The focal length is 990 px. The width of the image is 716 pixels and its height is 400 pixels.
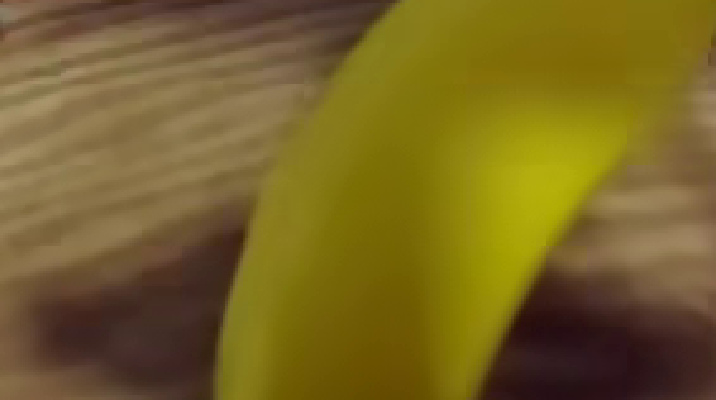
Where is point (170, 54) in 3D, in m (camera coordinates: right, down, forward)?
(-0.045, -0.035, 0.231)

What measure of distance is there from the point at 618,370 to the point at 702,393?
0.02 meters

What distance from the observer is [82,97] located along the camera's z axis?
0.23 m

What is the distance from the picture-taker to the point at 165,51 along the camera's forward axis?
23.1 centimetres

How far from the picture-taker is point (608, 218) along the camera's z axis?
0.22 metres

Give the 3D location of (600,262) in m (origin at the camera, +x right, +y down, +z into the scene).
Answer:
(0.055, 0.014, 0.217)

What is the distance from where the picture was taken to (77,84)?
23.5 cm

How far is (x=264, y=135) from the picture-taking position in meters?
0.23

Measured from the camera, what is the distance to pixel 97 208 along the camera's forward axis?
236mm

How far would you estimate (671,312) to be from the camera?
21.4 centimetres

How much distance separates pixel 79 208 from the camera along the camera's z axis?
23.6cm

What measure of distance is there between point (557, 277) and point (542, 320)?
1.0 cm

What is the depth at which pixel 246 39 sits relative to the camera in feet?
0.75

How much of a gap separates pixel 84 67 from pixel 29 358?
75mm

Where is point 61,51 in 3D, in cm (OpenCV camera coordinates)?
(-7.3, -3.7, 23.5)
